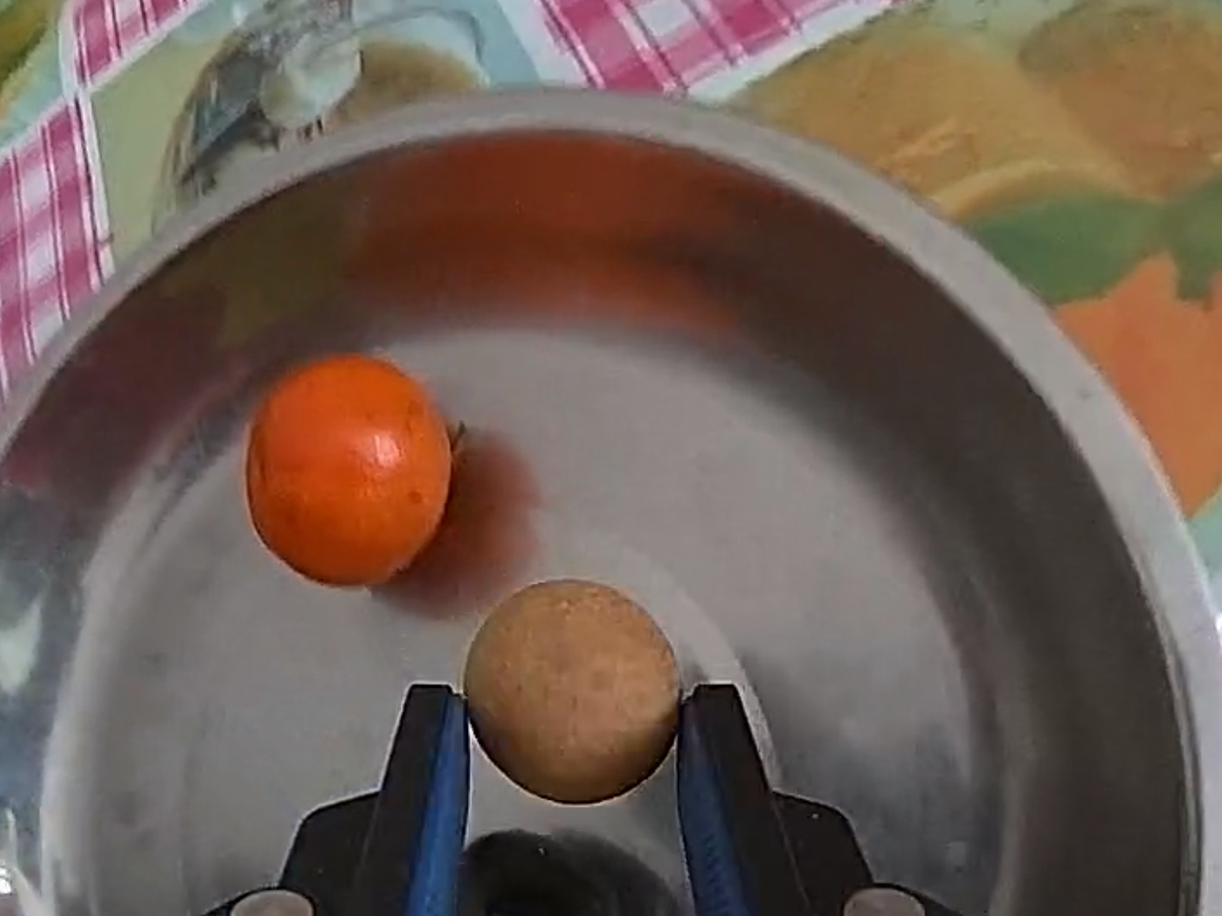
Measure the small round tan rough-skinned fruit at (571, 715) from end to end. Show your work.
Real size ~ 2.6 cm
Edge pixels: (571, 579), (571, 804)
Size in pixels = 804 - 579 = 225 px
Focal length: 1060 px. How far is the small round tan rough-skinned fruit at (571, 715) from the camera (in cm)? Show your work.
Depth = focal length * real size / size in pixels = 1060 * 2.6 / 225 = 12.2 cm
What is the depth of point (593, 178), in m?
0.161
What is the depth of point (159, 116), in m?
0.255
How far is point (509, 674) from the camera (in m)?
0.119
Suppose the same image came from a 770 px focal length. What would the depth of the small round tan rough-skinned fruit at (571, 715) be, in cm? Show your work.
Depth = focal length * real size / size in pixels = 770 * 2.6 / 225 = 8.9 cm
